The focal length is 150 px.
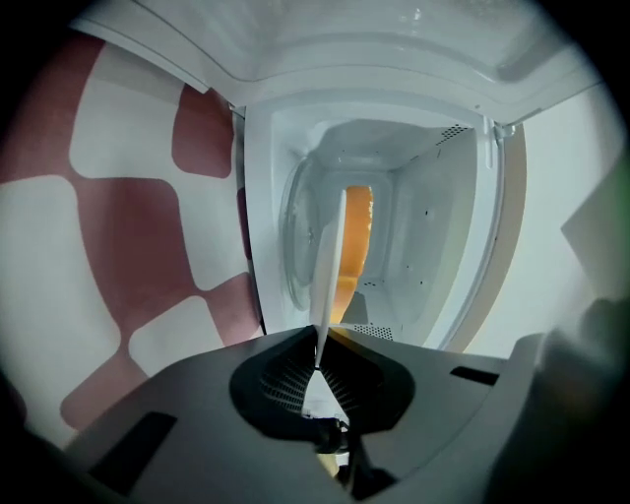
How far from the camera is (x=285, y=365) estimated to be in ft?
0.236

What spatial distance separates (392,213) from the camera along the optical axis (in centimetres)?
31.9

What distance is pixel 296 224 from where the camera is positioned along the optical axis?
6.98 inches

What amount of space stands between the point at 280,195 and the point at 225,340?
15.3cm

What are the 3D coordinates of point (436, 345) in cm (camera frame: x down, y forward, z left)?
(11.4, 13.7, -15.0)

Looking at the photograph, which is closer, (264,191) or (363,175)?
(264,191)

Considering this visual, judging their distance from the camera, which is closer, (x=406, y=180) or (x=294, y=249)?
(x=294, y=249)

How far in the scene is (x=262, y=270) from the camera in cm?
15.0

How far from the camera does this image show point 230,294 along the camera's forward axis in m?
0.134

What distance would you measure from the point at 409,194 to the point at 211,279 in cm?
33.7

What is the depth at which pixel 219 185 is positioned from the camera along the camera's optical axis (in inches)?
4.39

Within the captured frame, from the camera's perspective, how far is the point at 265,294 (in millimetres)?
161

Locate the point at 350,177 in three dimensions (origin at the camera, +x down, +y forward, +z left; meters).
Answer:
(-0.172, 0.311, -0.080)

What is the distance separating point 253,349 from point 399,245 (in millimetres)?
324

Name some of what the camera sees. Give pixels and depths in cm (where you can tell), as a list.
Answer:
- plate (329, 257)
- orange food (358, 236): 9.3 cm

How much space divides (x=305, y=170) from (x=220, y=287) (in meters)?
0.168

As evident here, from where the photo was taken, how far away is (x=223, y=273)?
126mm

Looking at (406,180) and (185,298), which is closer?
(185,298)
